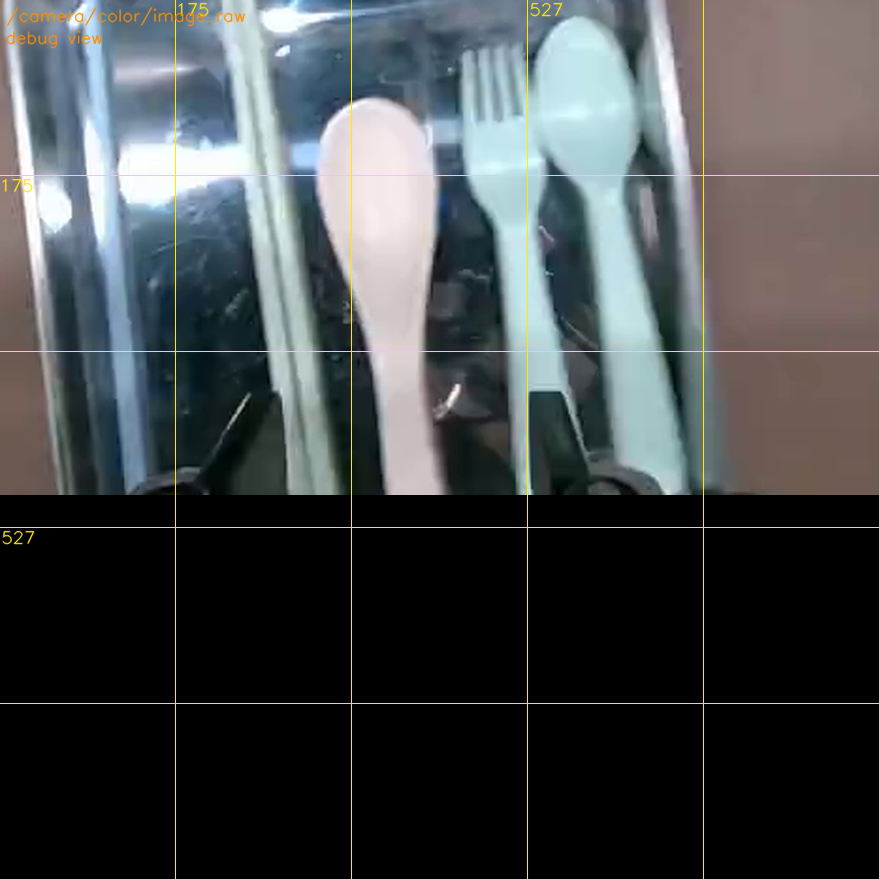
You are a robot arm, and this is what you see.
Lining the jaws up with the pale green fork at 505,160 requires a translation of 1.0 inches right and 1.8 inches up.
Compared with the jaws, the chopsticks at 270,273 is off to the left.
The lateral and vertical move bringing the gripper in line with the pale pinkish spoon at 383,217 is 0.5 inches left and 1.0 inches up.
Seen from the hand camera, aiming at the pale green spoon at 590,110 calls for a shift up.
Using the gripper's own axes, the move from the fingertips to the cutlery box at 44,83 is 5.1 inches left, 2.8 inches up and 3.8 inches forward.
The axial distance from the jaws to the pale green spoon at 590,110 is 3.6 inches.
